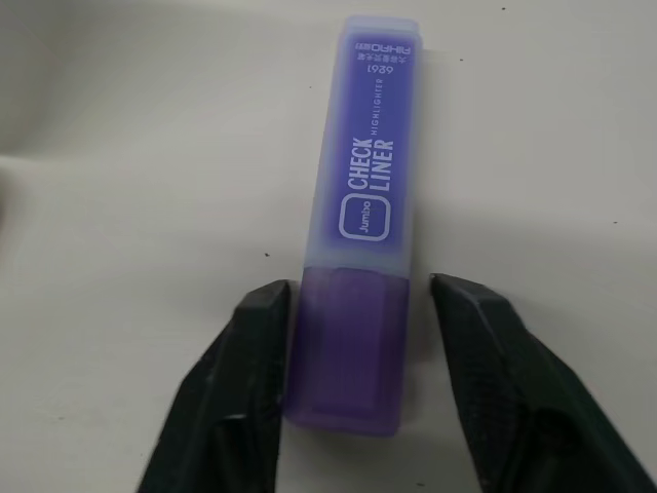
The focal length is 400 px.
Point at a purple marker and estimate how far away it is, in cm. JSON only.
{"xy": [345, 379], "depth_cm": 8.6}
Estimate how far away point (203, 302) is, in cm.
10.9
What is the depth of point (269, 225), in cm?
11.6
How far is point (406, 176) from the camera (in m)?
0.10
